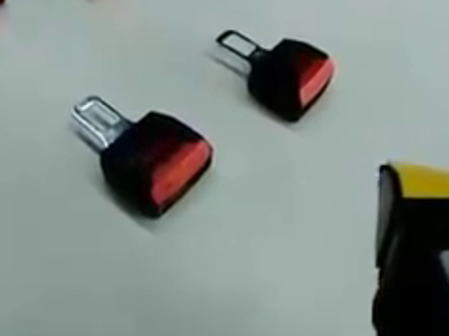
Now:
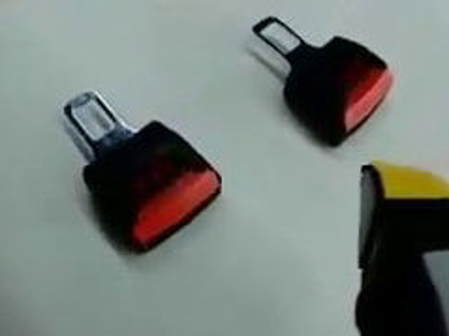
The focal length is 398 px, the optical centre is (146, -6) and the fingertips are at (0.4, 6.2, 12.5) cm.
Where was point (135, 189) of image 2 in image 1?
[145, 165]
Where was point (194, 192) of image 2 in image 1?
[194, 162]
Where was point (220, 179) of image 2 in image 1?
[212, 150]
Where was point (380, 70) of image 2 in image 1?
[323, 60]
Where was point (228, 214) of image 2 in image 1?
[219, 180]
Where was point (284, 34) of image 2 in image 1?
[242, 42]
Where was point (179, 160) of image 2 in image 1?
[179, 138]
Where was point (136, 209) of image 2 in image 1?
[149, 180]
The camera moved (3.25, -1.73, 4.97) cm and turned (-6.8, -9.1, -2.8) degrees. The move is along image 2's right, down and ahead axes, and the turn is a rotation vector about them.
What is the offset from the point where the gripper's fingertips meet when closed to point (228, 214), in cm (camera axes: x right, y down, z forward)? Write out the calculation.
Match in image 1: (219, 180)
Lens distortion: too large to triangulate
Estimated depth ≈ 16.2 cm
Right of the camera ≈ 3.8 cm
Down from the camera ≈ 10.3 cm
From the fingertips = (right, down, depth) - fingertips = (3.8, 10.3, 16.2) - (0.4, 6.2, 12.5) = (3.4, 4.1, 3.7) cm
Would closing now pinch that exact spot? no
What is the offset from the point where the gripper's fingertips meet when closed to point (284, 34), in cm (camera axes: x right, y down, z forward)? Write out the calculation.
Match in image 1: (242, 42)
Lens distortion: small
Corrected for the turn = (242, 42) rotated by (6.8, 9.1, 2.8) degrees = (310, 2)
Disparity in y = 2 - 34 = -32 px
Pixels from centre = 2 - (-6) = 8 px
Depth = (focal length * move down - pixels from centre * move ahead) / disparity = (398 * (-1.73) - 8 * 4.97) / (-32) = (-688.54 - 39.76) / (-32) = -728.3 / (-32) = 22.8 cm
Right of the camera ≈ 8.3 cm
Down from the camera ≈ 2.4 cm
From the fingertips = (right, down, depth) - fingertips = (8.3, 2.4, 22.8) - (0.4, 6.2, 12.5) = (7.9, -3.8, 10.3) cm
Would closing now pinch that exact spot? no
